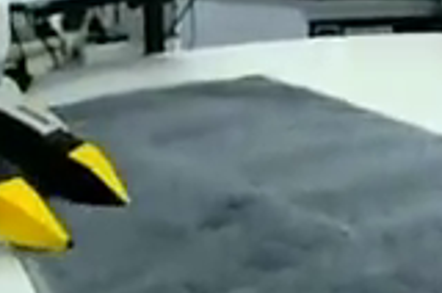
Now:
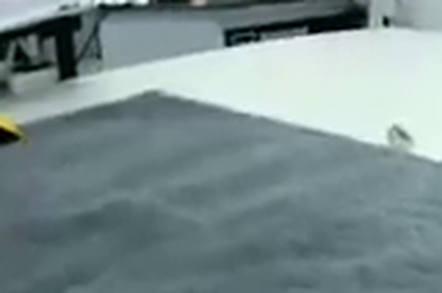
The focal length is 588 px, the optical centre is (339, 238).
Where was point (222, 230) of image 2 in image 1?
[373, 249]
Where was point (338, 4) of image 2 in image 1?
[424, 5]
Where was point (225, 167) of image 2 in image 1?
[358, 169]
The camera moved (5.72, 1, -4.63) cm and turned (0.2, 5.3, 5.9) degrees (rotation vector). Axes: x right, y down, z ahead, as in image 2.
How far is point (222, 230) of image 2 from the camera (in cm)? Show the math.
Match in image 1: (373, 249)
Lens distortion: small
With the camera's turn undone = (373, 249) rotated by (-0.2, -5.3, -5.9) degrees = (320, 250)
Parallax in x = 320 - 222 = 98 px
Pixels from centre = 320 - 339 = -19 px
Depth = (focal length * move right - pixels from centre * move ahead) / parallax = (588 * 5.72 - (-19) * (-4.63)) / 98 = (3363.36 - 87.97) / 98 = 3275.39 / 98 = 33.4 cm
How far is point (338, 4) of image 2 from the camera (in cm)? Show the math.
Match in image 1: (424, 5)
Lens distortion: too large to triangulate
Estimated depth: about 281.3 cm
